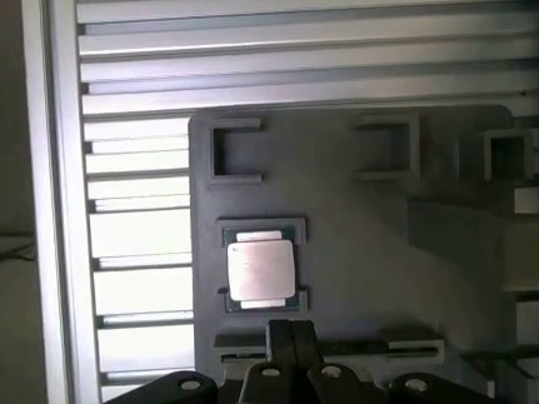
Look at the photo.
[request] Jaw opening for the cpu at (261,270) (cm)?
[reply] Probably around 4.2 centimetres.
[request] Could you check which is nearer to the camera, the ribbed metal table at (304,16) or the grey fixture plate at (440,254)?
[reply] Pretty sure it's the grey fixture plate.
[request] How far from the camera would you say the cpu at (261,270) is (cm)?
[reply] Roughly 30.3 centimetres from the viewpoint.
